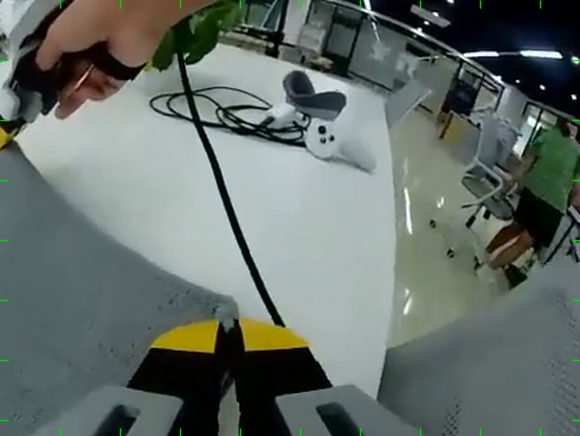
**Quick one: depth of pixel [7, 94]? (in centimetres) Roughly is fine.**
The camera is 12cm from pixel [7, 94].

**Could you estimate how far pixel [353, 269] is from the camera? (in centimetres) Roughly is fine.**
About 29cm.

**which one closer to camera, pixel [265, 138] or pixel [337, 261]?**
pixel [337, 261]

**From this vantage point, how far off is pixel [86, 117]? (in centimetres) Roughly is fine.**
Estimated at 34cm.

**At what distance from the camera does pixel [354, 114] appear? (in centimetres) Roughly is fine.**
Looks like 85cm.

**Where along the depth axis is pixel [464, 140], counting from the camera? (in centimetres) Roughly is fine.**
439cm from the camera.

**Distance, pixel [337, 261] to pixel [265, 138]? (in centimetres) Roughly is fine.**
Around 26cm, point to point.

